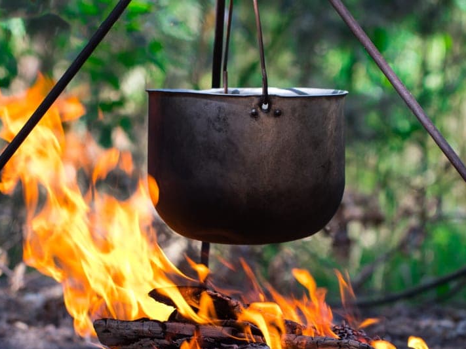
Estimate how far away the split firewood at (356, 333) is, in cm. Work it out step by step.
Opposite edges: (333, 325), (368, 342)
True size ≈ 14.3 cm
Apparent size = √((368 − 333)² + (342 − 325)²) = 39 px
Focal length ≈ 700 px
Depth = focal length × true size / apparent size = 700 × 14.3 / 39 = 256.7 cm
